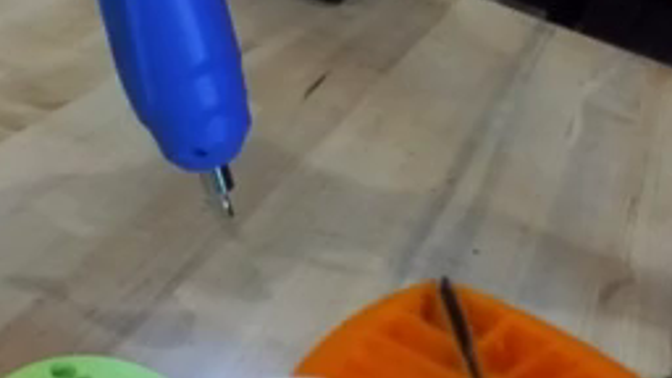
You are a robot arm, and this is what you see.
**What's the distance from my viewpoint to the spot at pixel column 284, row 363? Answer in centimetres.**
41.0

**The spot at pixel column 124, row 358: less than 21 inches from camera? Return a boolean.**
True

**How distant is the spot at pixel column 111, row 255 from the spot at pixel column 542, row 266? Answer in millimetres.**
239

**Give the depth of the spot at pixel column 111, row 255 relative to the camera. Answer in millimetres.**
437

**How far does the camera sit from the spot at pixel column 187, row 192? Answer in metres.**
0.499

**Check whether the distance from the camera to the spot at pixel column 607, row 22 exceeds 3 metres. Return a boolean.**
False

